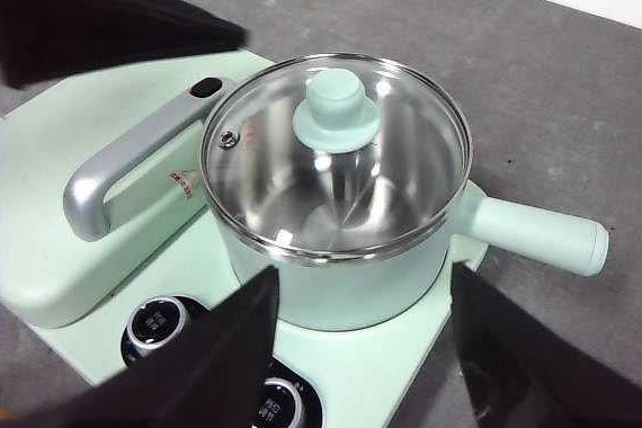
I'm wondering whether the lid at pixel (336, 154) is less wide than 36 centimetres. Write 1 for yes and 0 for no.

1

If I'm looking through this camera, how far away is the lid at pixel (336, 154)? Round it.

The distance between the lens and the lid at pixel (336, 154) is 29 centimetres.

